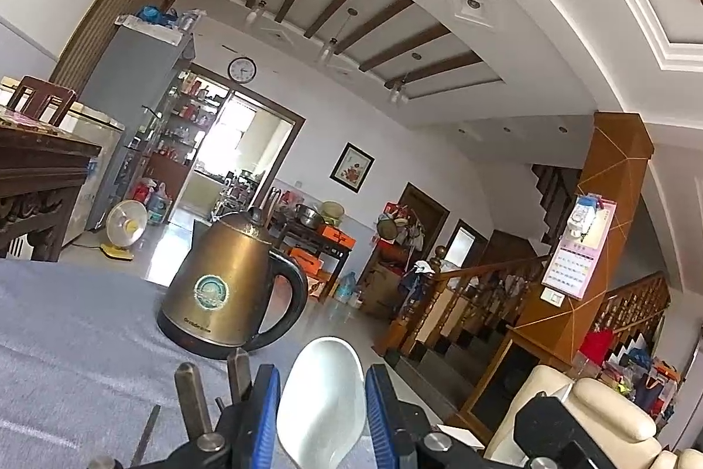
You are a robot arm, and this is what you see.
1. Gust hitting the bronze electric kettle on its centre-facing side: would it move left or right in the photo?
left
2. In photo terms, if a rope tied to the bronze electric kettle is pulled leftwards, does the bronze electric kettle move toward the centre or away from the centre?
away from the centre
